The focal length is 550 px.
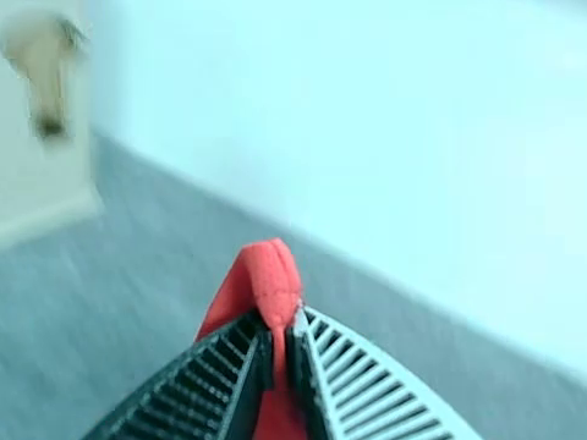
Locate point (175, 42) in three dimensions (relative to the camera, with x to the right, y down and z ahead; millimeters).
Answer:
(-97, -146, 461)

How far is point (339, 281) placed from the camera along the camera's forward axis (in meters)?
0.40

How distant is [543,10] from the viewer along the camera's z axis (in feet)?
1.12

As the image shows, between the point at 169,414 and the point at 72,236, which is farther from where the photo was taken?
the point at 72,236

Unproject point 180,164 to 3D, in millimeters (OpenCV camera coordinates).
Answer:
(-104, -51, 513)

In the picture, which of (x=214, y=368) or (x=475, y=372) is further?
(x=475, y=372)

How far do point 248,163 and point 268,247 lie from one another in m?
0.35

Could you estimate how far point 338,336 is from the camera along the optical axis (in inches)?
4.59

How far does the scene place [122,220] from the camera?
0.43m

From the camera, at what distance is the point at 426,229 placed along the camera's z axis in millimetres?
428

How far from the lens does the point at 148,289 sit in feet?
1.25

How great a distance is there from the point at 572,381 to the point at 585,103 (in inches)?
7.29

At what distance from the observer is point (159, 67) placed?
47.7cm

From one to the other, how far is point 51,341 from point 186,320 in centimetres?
8.1

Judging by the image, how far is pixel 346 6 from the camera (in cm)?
39.3

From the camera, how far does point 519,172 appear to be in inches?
15.18

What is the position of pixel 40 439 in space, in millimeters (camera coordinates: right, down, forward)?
(-123, 107, 272)

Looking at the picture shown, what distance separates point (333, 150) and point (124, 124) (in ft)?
0.68

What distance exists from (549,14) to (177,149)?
31.6 cm

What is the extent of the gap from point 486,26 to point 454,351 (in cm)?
21.3

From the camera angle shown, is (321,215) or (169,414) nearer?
(169,414)
